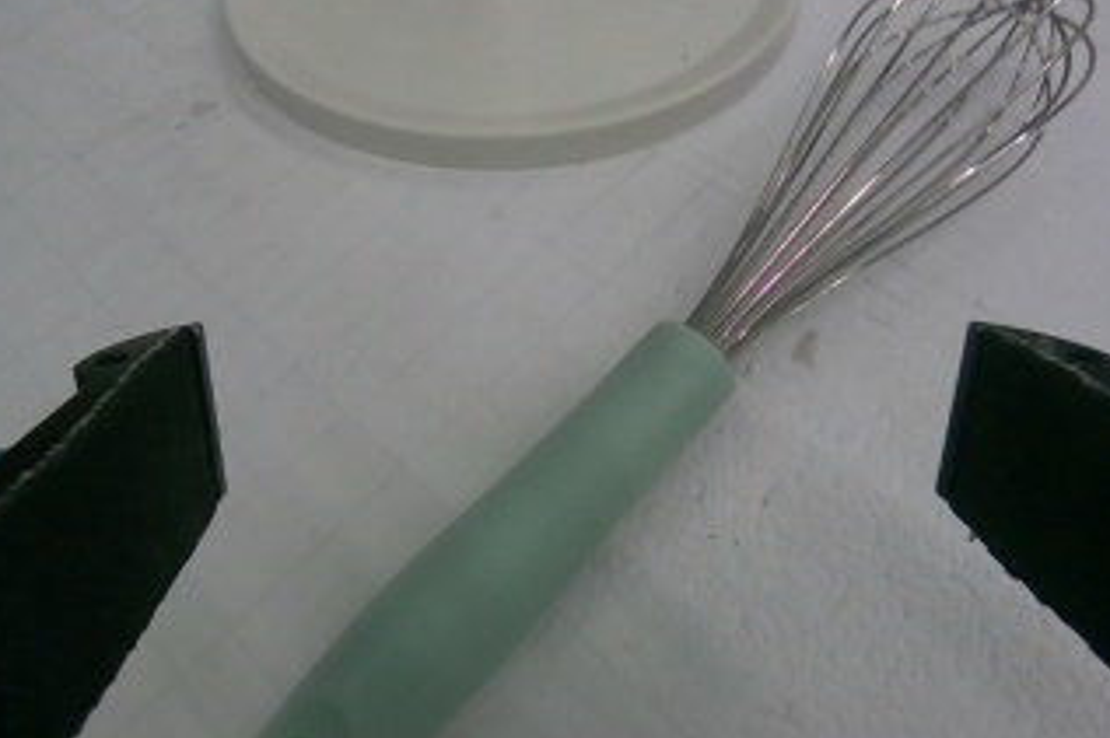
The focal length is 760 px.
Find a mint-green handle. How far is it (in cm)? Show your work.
Position in the image: (432, 634)
Edges: (459, 516), (552, 601)
Apparent span = sqrt((552 - 459)^2 + (601 - 516)^2) = 126 px
Physical span ≈ 2.3 cm
Depth = focal length * physical span / apparent span = 760 * 2.3 / 126 = 13.9 cm
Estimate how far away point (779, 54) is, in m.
0.243
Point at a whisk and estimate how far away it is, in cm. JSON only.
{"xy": [964, 54], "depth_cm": 24.0}
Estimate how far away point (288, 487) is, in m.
0.169
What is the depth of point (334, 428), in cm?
17.7
